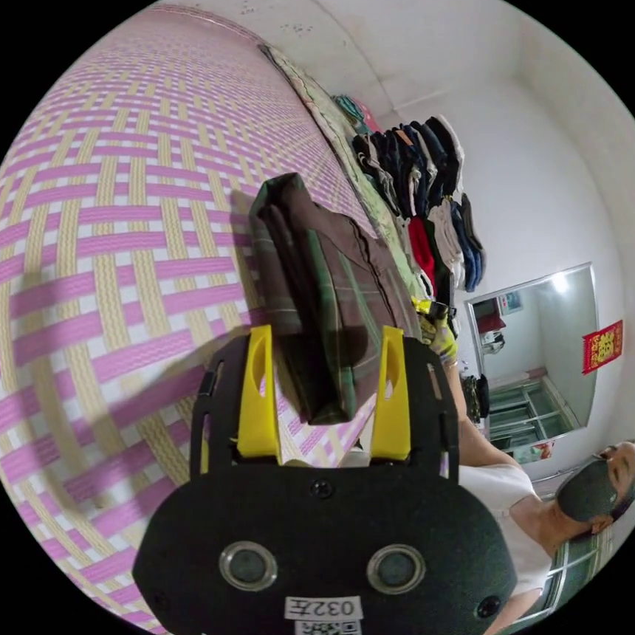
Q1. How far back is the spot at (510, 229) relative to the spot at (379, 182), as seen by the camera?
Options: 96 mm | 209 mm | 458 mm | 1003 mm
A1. 458 mm

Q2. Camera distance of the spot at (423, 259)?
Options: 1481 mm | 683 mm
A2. 683 mm

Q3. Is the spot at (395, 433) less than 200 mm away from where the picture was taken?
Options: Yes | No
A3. Yes

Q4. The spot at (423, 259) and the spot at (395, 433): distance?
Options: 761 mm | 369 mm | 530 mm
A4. 761 mm

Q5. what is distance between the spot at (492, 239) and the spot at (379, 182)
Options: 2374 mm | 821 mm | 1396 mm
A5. 1396 mm

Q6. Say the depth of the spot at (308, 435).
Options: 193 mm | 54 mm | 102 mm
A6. 193 mm

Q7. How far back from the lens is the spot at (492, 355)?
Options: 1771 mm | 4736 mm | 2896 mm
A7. 2896 mm

